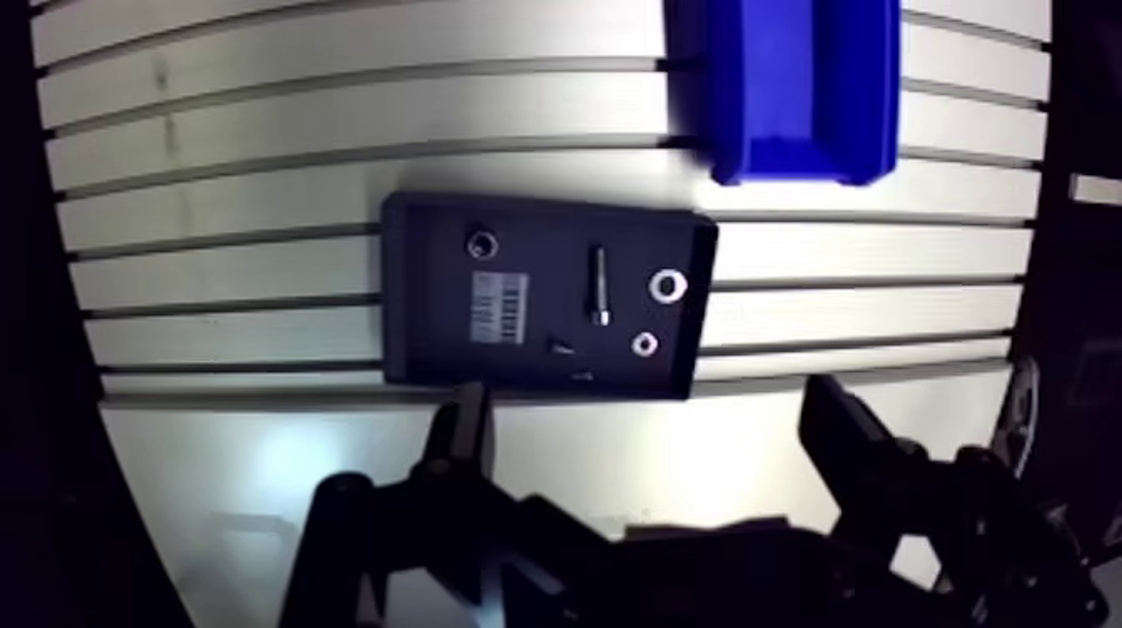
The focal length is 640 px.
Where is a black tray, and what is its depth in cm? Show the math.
Pixel: (421, 251)
Edge pixels: (382, 284), (705, 310)
Span in the image = sqrt((705 - 382)**2 + (310 - 284)**2) = 324 px
True span ~ 21.0 cm
Distance = focal length * true span / span in the image = 640 * 21.0 / 324 = 41.5 cm
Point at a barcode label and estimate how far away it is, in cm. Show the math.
Pixel: (500, 306)
Edge pixels: (496, 342), (500, 272)
Span in the image = sqrt((500 - 496)**2 + (342 - 272)**2) = 70 px
True span ~ 4.9 cm
Distance = focal length * true span / span in the image = 640 * 4.9 / 70 = 44.8 cm
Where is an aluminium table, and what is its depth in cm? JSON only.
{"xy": [234, 149], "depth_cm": 38.7}
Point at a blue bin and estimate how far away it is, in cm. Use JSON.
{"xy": [797, 164], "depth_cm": 37.4}
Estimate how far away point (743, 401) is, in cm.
45.9
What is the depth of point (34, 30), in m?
0.337
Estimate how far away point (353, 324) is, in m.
0.439
